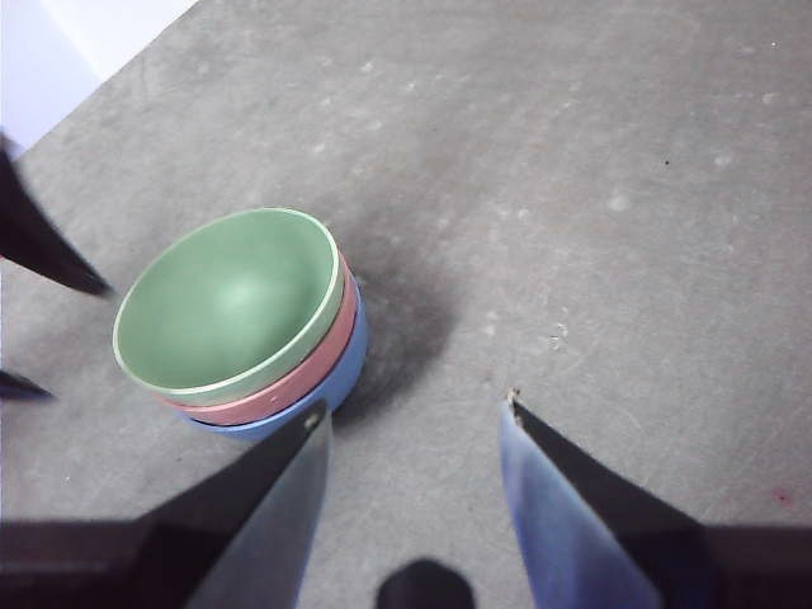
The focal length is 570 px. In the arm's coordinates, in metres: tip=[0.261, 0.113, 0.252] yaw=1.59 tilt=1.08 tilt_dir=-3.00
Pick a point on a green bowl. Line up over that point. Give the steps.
Green bowl: pixel (227, 301)
Spot straight below the gripper: below the picture
Error right in the picture ≈ -0.186 m
Error up in the picture ≈ 0.217 m
Picture right, in the arm's axes = (cos(yaw), sin(yaw)) = (cos(1.59), sin(1.59)) = (-0.019, 1.000)
Picture up, in the arm's axes = (-sin(yaw), cos(yaw)) = (-1.000, -0.019)
Move = error right × picture right + error up × picture up = -0.186 × (-0.019, 1.000) + 0.217 × (-1.000, -0.019) = (-0.213, -0.190) m
Goal = tip + move = (0.261, 0.113) + (-0.213, -0.190) = (0.048, -0.077) m
Distance to move = √((-0.213)² + (-0.190)²) = 0.285 m
Already lined up (within 0.02 m)? 0.285 ≥ 0.02, so no
